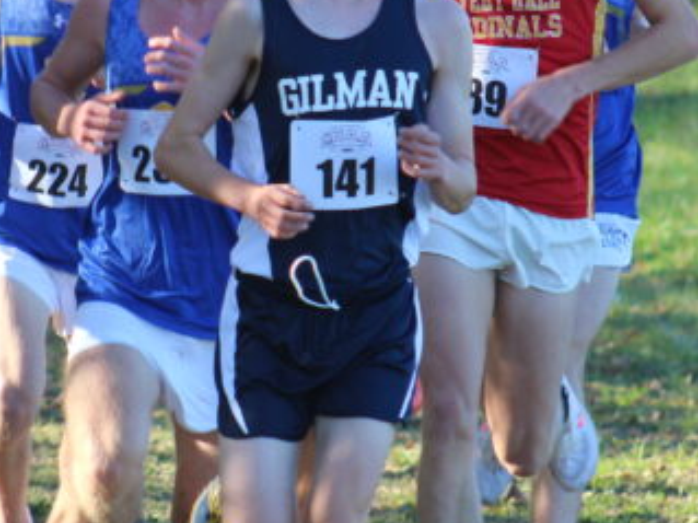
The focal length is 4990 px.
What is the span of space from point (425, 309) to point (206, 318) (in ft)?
2.16

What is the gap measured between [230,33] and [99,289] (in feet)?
3.99

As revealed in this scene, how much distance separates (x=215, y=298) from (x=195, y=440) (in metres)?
0.33

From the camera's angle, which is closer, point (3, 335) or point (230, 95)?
point (230, 95)

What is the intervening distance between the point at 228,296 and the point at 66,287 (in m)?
2.10

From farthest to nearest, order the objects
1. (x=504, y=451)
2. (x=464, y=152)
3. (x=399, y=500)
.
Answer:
1. (x=399, y=500)
2. (x=504, y=451)
3. (x=464, y=152)

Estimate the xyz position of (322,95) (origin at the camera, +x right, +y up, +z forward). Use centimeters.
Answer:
(-5, 35, 1039)

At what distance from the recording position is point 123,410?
37.0 ft

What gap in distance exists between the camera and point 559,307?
12.2m

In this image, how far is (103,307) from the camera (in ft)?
37.7

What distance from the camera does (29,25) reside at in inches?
503

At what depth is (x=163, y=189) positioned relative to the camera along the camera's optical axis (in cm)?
1145

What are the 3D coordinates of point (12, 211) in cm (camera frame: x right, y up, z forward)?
(-86, 13, 1273)

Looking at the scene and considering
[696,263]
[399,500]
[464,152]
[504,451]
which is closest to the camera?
[464,152]

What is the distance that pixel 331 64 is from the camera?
10.4 m

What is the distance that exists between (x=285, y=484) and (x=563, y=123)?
206cm

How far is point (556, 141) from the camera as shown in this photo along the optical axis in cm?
1230

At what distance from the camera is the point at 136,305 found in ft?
37.5

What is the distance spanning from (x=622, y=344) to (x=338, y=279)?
10.9 metres

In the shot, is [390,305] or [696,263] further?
[696,263]

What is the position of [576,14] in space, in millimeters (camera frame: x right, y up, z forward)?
(545, 593, 11996)

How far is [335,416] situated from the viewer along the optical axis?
1045 cm
